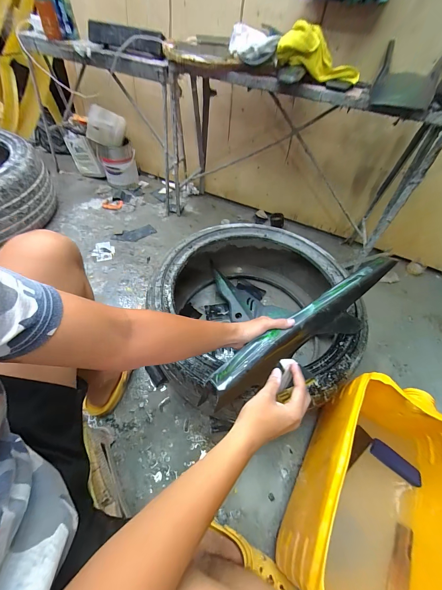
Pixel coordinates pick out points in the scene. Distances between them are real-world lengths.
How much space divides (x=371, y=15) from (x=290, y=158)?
0.442m

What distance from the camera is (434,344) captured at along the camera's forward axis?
2.856ft

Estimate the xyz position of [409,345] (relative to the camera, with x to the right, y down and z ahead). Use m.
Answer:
(0.660, 0.177, 0.862)

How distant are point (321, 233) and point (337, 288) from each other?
731 millimetres

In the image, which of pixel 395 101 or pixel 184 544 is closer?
pixel 184 544

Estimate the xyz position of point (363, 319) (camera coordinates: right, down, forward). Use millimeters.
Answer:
(358, 61, 618)

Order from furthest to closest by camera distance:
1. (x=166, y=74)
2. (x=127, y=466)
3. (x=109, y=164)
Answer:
1. (x=109, y=164)
2. (x=166, y=74)
3. (x=127, y=466)

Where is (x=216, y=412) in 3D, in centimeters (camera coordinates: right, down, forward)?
(-1.1, 32.0, 67.4)

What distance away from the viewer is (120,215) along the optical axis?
1.166m

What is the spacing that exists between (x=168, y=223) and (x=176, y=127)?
39.5 cm

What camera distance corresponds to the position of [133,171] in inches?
50.36

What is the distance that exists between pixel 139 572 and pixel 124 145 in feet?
4.547

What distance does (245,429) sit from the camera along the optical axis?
13.19 inches

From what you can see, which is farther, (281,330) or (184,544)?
(281,330)

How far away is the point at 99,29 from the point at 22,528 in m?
1.294

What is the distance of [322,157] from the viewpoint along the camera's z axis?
1.006 meters

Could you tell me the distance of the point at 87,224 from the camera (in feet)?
3.591

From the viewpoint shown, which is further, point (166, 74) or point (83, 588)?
point (166, 74)

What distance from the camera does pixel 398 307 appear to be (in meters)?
0.957

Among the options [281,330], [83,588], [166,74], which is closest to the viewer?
[83,588]

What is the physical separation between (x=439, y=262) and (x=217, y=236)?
38.13 inches

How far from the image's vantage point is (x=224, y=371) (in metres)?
0.458

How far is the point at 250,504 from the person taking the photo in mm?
576
